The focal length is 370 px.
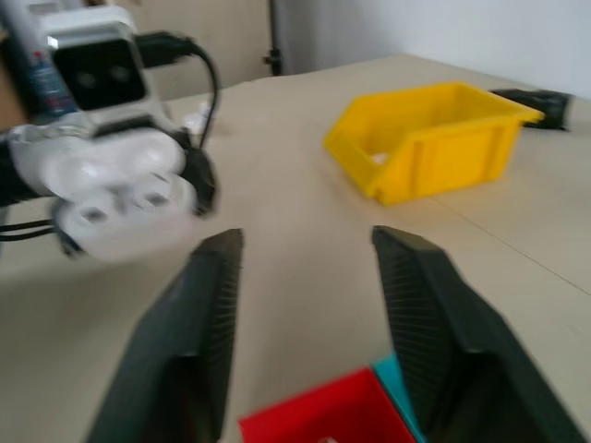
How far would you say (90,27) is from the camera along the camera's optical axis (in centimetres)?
18.4

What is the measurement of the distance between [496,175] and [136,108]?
1.229 feet

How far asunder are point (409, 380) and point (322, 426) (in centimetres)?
13.0

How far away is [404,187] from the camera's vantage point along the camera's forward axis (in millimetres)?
369

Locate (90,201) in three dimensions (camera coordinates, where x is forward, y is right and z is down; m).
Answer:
(0.153, -0.085, -0.008)

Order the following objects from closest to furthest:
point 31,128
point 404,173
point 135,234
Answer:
point 135,234
point 31,128
point 404,173

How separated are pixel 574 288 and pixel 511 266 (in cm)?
4.6

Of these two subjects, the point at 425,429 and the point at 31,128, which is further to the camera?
the point at 31,128

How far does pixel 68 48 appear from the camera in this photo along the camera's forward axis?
0.585 ft

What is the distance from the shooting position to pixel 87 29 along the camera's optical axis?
183mm

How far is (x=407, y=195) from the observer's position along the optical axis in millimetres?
379

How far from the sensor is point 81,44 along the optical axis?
18.1 centimetres

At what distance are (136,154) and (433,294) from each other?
0.14 meters

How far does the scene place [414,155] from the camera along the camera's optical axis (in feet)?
1.13

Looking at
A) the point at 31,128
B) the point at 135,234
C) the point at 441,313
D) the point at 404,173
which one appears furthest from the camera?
the point at 404,173

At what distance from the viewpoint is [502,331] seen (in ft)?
0.20

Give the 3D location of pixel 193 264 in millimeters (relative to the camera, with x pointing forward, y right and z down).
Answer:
(74, -20, 9)

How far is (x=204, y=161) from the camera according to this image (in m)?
0.23

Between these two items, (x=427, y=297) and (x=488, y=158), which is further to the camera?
(x=488, y=158)

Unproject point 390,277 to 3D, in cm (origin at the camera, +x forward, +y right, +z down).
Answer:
(8.9, 2.4, 1.4)

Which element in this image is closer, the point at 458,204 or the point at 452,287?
the point at 452,287

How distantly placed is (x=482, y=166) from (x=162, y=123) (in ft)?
1.08

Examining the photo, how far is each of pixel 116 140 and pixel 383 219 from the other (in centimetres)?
27.3
